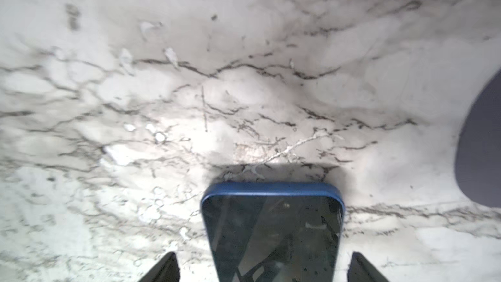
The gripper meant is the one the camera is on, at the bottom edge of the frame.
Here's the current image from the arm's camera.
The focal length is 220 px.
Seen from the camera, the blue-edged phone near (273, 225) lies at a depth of 0.116 m.
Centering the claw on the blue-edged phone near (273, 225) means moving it 0.003 m to the right and 0.000 m up.
